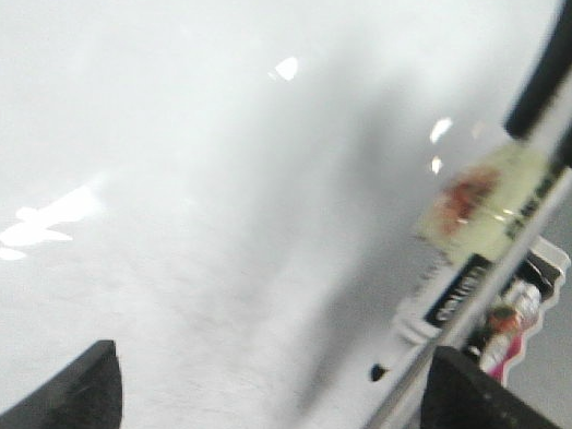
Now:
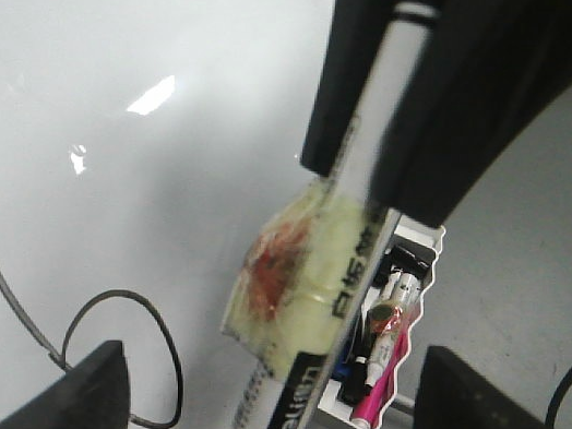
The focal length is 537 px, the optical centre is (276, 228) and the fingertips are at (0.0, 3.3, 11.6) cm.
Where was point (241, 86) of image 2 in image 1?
[449, 66]
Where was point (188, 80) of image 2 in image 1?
[403, 58]
